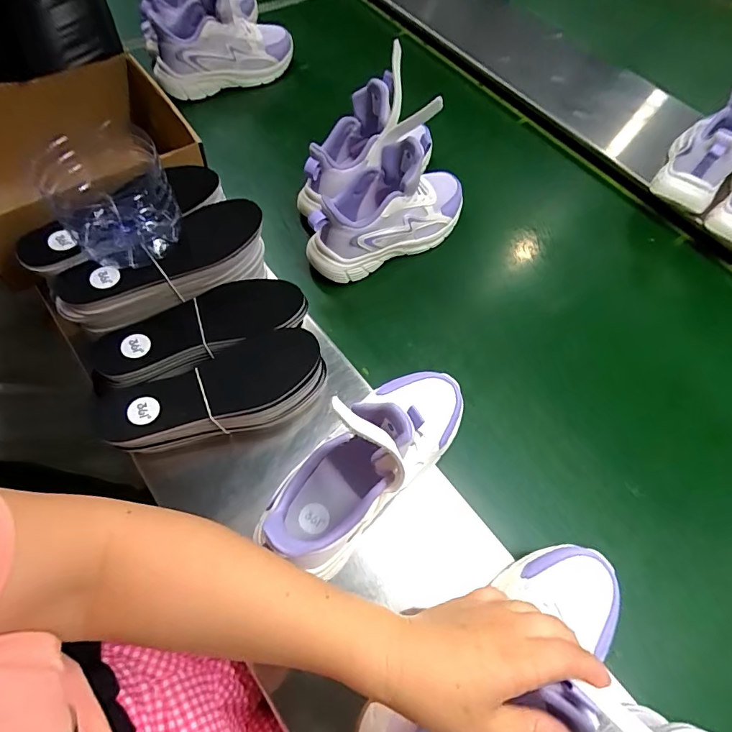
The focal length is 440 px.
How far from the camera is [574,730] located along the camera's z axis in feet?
0.795

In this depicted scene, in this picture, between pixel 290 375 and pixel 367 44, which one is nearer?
pixel 290 375

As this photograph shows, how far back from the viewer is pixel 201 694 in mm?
332

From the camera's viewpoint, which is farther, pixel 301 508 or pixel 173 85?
pixel 173 85

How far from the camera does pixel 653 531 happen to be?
1.533 feet

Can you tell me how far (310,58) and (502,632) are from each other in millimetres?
869

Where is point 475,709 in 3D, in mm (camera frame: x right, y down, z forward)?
(57, 179, 229)

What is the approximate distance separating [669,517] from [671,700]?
0.550 ft

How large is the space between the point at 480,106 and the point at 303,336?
2.098 ft

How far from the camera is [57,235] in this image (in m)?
0.435

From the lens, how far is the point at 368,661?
9.27 inches

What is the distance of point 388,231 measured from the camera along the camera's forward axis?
552 mm

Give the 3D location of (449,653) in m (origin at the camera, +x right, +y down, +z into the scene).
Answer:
(0.046, 0.159, 0.243)

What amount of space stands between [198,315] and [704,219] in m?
0.719

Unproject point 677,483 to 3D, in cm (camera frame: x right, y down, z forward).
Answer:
(35.1, 13.2, 49.5)

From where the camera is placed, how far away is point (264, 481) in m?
0.429

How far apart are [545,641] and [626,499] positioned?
292mm

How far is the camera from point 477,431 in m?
0.499

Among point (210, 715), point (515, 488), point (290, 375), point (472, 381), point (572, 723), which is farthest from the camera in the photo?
point (472, 381)

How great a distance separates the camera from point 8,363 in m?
0.852

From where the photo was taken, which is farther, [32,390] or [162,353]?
[32,390]

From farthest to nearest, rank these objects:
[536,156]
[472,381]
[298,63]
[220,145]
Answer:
[536,156] > [298,63] > [220,145] > [472,381]

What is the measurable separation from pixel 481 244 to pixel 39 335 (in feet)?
2.961
